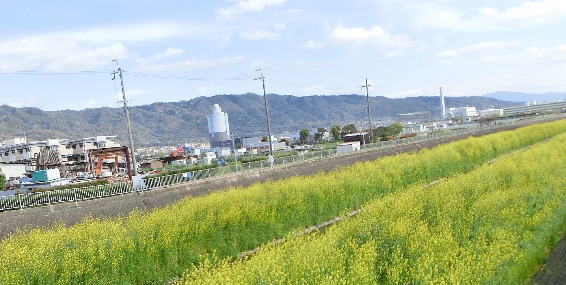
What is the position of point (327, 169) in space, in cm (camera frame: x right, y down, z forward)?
(311, 191, 3345)

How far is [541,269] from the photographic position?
36.0 ft

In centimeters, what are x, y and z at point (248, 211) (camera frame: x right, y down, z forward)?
(-125, 247, 1664)

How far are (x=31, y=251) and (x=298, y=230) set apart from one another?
9539 millimetres

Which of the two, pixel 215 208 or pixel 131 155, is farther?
pixel 131 155

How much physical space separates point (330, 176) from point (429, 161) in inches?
371

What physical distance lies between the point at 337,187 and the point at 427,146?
2871 centimetres

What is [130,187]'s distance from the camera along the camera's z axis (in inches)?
867

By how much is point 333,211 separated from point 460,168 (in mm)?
14704

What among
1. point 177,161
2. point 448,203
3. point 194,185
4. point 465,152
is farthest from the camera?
point 177,161

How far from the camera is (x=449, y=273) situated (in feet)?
27.7

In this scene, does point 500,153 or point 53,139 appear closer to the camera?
point 500,153

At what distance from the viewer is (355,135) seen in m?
74.0

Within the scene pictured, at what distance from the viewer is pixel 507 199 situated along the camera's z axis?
13.1 m

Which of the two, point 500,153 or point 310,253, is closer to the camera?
point 310,253

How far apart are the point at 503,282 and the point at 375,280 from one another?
2549mm

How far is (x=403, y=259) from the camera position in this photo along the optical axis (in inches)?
373

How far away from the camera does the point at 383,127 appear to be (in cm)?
7466

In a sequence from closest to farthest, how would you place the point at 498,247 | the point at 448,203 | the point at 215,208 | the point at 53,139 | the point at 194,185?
the point at 498,247 < the point at 448,203 < the point at 215,208 < the point at 194,185 < the point at 53,139

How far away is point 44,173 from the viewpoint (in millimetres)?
34016

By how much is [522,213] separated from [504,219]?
0.94 meters

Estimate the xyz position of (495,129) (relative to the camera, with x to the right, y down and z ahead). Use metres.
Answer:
(26.85, -1.58, 62.39)

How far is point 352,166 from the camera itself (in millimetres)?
28657
